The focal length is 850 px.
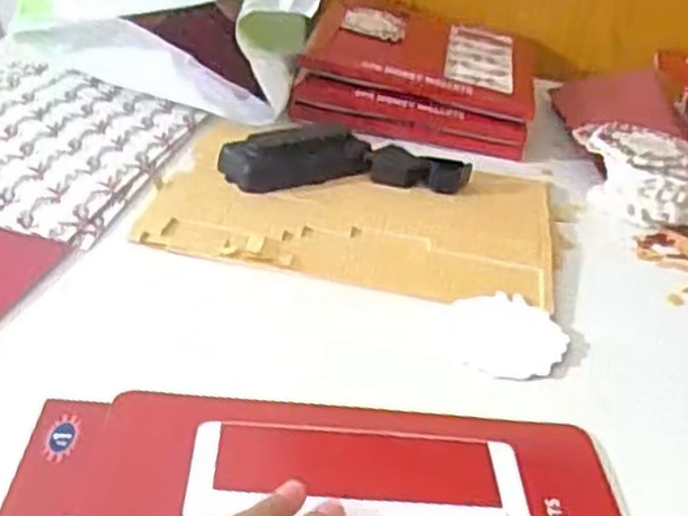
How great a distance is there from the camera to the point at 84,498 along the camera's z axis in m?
0.342

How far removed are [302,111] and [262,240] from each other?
0.205 meters

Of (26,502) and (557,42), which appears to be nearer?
(26,502)

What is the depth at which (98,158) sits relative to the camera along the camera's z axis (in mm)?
595

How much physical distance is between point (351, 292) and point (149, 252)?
0.125m

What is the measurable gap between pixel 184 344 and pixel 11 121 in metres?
0.287

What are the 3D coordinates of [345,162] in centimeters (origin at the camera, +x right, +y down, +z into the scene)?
(0.1, -6.7, 59.8)

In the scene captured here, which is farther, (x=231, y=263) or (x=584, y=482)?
(x=231, y=263)

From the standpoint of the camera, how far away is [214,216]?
542 millimetres

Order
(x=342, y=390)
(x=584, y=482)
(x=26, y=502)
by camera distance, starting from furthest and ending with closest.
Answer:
(x=342, y=390), (x=584, y=482), (x=26, y=502)

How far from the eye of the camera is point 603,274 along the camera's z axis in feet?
1.801

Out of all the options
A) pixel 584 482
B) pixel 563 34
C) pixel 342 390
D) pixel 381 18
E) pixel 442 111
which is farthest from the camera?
pixel 563 34

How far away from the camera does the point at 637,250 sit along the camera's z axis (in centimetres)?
58.5

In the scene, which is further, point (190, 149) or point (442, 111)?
point (442, 111)

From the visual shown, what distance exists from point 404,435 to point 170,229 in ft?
0.696

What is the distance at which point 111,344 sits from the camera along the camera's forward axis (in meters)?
0.434

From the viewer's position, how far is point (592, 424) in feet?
1.373

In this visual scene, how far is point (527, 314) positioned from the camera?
491 mm

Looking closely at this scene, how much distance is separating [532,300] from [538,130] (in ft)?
1.059

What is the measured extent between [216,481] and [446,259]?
0.228 m

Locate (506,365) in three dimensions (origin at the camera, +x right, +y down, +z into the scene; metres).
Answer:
(0.086, 0.057, 0.452)

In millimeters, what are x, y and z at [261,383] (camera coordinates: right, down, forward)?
(-42, 64, 426)

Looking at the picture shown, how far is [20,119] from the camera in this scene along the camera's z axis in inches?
25.04
